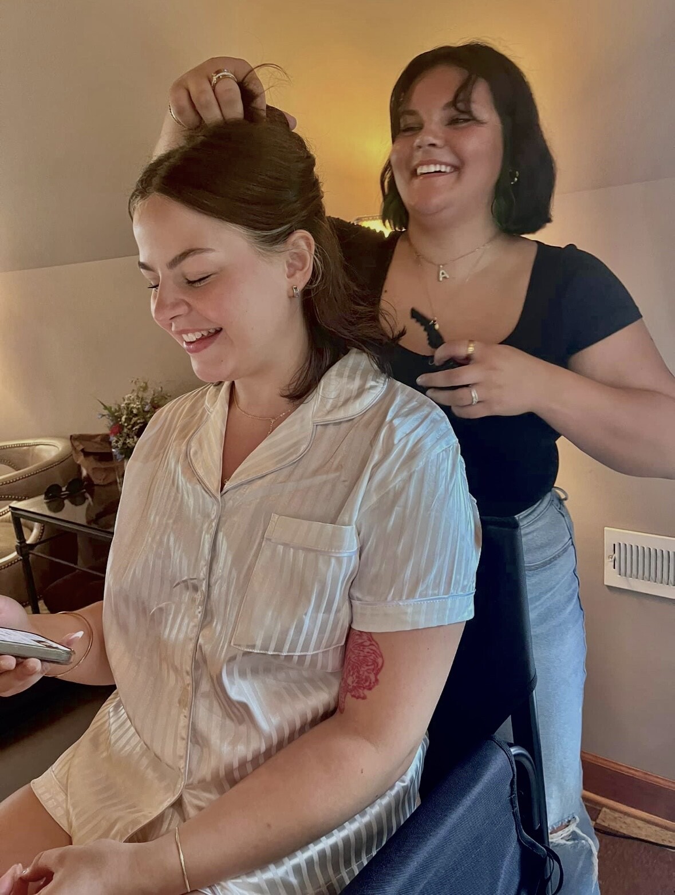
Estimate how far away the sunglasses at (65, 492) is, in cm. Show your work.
Opposite edges: (43, 498), (85, 486)
Real span ≈ 14.0 cm
Apparent span = √((85 − 43)² + (498 − 486)²) = 44 px
Focal length ≈ 640 px
Depth = focal length × real span / apparent span = 640 × 14.0 / 44 = 203.6 cm
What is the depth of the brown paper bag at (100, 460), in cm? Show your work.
Opposite edges: (90, 434), (119, 487)
Real span ≈ 20.5 cm
Apparent span = √((119 − 90)² + (487 − 434)²) = 60 px
Depth = focal length × real span / apparent span = 640 × 20.5 / 60 = 218.7 cm
